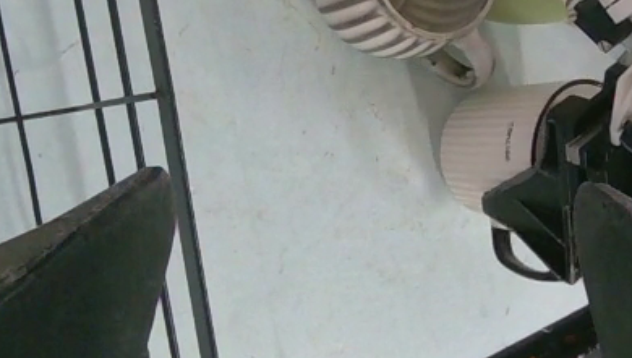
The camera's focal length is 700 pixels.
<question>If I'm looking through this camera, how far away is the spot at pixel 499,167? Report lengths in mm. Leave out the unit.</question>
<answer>396</answer>
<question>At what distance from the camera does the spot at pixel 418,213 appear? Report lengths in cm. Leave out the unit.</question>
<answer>46</answer>
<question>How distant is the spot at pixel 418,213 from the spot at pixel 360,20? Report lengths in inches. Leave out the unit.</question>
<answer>6</answer>
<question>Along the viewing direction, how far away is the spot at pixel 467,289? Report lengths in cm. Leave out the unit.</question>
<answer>48</answer>
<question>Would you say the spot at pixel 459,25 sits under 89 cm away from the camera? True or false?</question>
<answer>true</answer>
